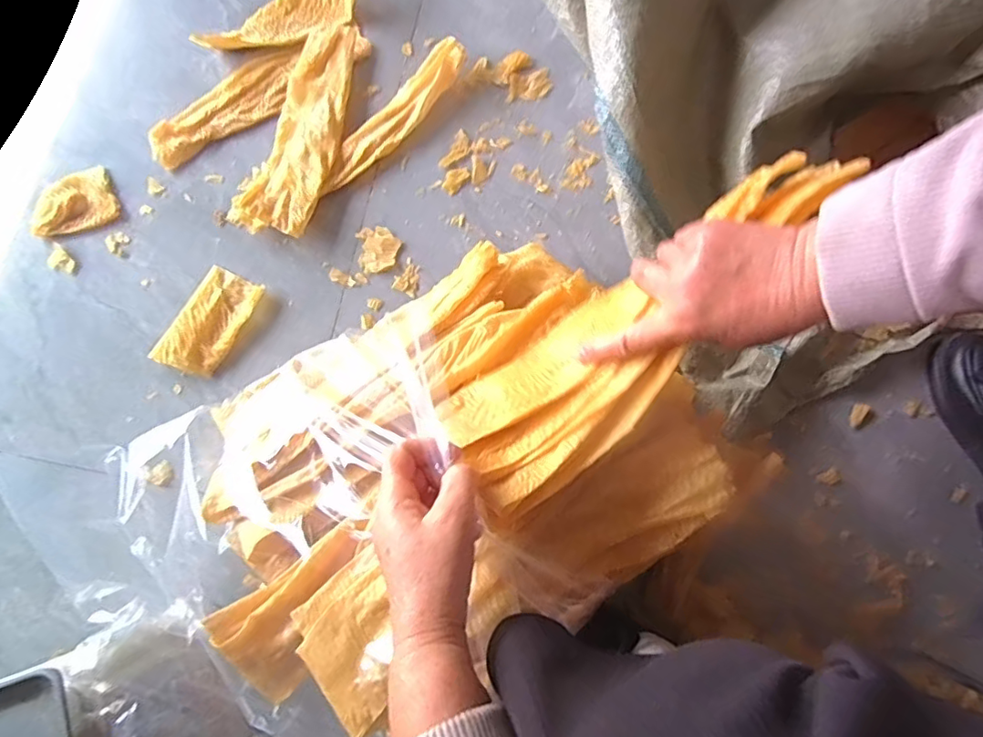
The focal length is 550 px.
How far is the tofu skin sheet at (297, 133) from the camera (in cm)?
66.9
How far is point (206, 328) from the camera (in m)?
0.612
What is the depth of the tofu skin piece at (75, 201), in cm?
66.0
